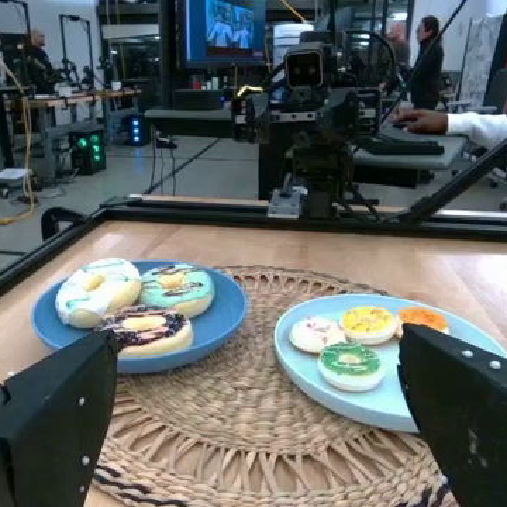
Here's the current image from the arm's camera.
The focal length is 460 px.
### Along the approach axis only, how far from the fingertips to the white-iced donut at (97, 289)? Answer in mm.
Roughly 296 mm.

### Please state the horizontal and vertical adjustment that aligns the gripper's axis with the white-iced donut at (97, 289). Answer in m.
Shift 0.119 m left and 0.118 m down.

